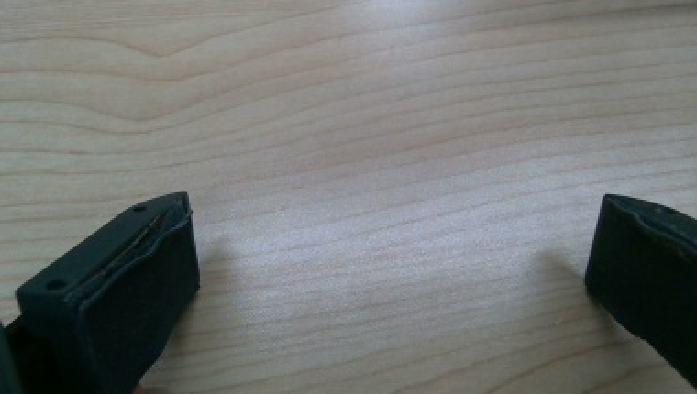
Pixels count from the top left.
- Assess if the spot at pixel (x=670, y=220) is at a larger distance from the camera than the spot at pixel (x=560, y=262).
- nope
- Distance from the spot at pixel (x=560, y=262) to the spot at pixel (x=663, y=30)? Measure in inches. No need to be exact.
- Close to 4 inches.
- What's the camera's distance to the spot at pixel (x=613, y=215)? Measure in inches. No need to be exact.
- About 3 inches from the camera.
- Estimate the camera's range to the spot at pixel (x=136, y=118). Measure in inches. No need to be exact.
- Looks like 5 inches.
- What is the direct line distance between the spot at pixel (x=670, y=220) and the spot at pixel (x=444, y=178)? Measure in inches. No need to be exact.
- 2 inches or so.
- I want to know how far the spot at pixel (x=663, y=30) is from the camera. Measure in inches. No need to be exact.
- That's 5 inches.
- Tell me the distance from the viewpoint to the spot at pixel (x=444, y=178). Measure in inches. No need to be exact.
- It's roughly 4 inches from the lens.
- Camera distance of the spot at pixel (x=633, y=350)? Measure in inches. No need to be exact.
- The camera is 4 inches from the spot at pixel (x=633, y=350).
